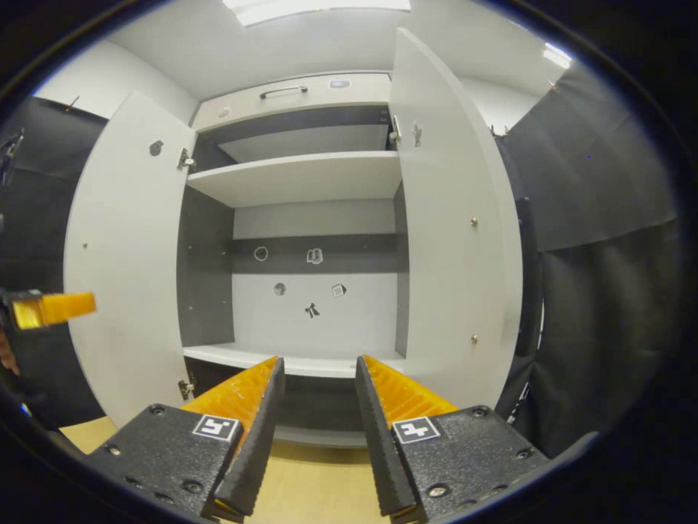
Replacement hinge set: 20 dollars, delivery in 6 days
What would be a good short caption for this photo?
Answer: A robot's-eye view of an open white cupboard.
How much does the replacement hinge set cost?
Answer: The replacement hinge set costs 20 dollars.
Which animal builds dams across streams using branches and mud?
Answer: Beavers build dams out of branches and mud.
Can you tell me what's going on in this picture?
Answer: A two-fingered gripper with orange and black fingers is facing a white cabinet with its doors wide open and mostly bare shelves inside.
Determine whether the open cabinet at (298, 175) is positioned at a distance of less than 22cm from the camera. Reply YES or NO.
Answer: NO.
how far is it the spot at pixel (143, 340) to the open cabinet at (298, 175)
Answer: 53.1cm.
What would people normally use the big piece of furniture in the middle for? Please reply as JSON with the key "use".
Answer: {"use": "storing things"}
